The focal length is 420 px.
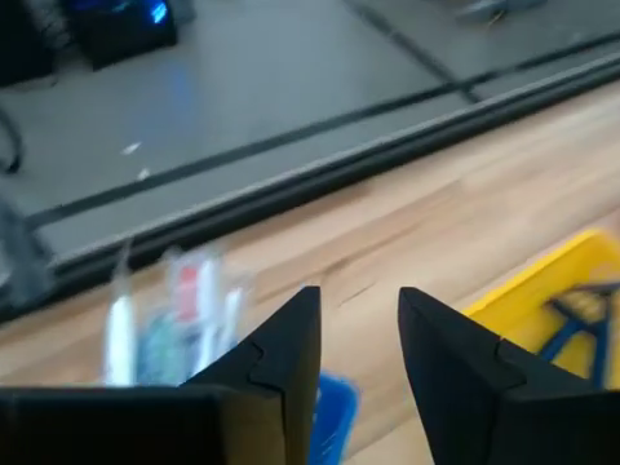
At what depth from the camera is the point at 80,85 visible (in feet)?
6.35

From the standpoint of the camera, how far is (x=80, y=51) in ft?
6.70

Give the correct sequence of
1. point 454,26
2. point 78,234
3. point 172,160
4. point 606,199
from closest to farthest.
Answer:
point 606,199 < point 78,234 < point 172,160 < point 454,26

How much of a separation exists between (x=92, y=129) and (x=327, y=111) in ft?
3.24

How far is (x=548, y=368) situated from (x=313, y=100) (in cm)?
195.0

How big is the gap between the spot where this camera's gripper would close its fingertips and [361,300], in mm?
189

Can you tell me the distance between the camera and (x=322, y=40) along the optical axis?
2.25 m

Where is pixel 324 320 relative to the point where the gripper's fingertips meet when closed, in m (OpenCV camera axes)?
(-0.003, 0.040, 0.176)

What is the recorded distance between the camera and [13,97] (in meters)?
1.87

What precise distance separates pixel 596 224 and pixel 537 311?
117 millimetres

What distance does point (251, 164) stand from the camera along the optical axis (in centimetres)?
164.8

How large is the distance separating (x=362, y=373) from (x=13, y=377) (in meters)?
0.22

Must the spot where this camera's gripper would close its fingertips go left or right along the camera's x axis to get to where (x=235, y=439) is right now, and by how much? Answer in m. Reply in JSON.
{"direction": "left", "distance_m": 0.021}

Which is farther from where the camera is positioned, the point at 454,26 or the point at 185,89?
the point at 454,26

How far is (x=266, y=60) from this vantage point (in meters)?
2.11

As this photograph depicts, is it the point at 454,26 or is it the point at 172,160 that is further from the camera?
the point at 454,26

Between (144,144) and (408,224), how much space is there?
1584 mm

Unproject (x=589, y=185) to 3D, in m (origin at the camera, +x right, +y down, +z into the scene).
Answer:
(0.252, -0.042, 0.365)

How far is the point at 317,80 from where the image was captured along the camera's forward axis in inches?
79.02

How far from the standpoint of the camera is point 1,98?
1.85 metres

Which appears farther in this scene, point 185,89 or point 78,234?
point 185,89

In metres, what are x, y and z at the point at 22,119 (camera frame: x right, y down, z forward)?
(-1.199, -0.472, 1.774)

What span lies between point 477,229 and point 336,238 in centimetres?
11.5

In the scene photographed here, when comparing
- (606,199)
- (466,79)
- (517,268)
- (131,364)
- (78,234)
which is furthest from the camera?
(466,79)

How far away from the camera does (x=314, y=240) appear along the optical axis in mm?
329

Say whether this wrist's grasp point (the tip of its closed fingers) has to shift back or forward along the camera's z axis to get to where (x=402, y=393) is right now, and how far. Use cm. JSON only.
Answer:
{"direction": "forward", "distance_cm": 14.5}

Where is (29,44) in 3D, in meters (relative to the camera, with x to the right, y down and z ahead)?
(-1.193, -0.799, 1.807)
